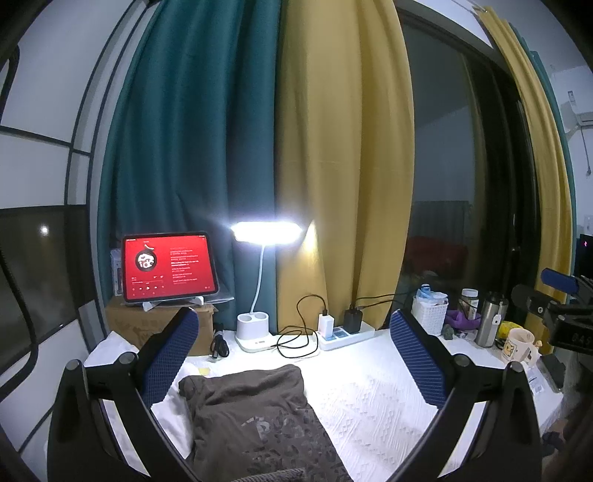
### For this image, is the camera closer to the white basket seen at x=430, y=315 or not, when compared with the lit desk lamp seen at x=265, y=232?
no

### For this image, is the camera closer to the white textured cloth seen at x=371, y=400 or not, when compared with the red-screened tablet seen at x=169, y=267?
yes

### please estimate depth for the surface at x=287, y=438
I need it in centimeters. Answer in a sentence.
The camera sees the surface at x=287, y=438 at a depth of 26.8cm.

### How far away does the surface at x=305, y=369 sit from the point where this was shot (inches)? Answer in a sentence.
The z-distance from the camera to the surface at x=305, y=369 is 19.2in.

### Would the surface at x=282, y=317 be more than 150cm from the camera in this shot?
no

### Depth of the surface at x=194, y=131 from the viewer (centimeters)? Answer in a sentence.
Looking through the camera, the surface at x=194, y=131 is about 49.9cm away.

